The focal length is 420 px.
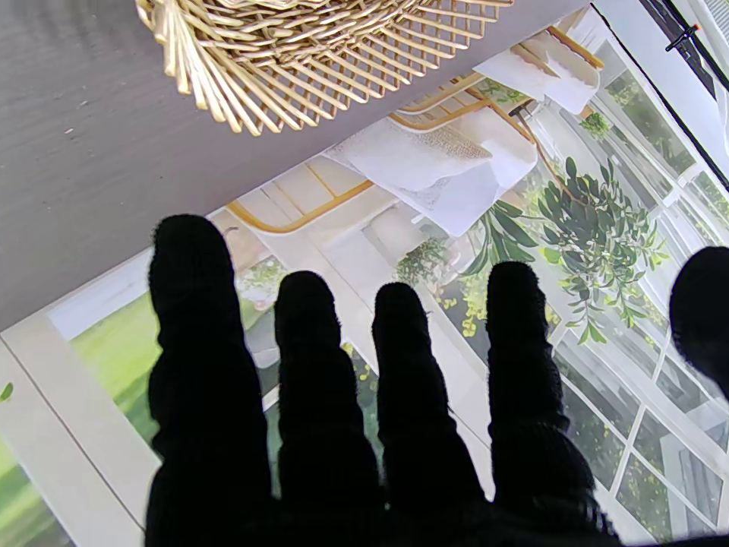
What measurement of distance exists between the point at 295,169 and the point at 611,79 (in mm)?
912

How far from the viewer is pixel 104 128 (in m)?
0.28

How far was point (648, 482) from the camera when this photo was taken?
0.57 m

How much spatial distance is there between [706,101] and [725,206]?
1.804 ft

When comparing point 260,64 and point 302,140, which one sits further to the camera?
point 302,140

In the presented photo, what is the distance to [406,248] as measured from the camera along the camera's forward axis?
579mm

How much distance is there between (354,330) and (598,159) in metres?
0.67

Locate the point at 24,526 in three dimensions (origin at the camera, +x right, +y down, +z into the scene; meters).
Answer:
(-0.296, 0.221, 0.392)

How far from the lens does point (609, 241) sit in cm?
75.4

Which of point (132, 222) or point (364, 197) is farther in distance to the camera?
point (364, 197)

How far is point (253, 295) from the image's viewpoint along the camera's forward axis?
505mm

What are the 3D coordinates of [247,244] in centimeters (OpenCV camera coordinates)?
(-14.2, -3.6, 52.5)

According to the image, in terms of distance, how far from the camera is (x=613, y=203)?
2.624 feet

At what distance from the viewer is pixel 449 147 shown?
0.66 m

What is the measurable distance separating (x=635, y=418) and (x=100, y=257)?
0.74 metres

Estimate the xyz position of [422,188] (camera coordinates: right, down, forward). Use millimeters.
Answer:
(88, -127, 616)

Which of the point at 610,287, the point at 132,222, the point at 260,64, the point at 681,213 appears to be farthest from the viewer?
the point at 681,213

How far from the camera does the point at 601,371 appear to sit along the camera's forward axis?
2.050 feet

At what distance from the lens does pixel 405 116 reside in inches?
25.71

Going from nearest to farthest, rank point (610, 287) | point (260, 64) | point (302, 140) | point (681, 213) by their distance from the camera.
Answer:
1. point (260, 64)
2. point (302, 140)
3. point (610, 287)
4. point (681, 213)

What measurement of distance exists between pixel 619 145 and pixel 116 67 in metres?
0.98

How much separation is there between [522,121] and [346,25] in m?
0.55

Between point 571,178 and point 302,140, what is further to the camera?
point 571,178
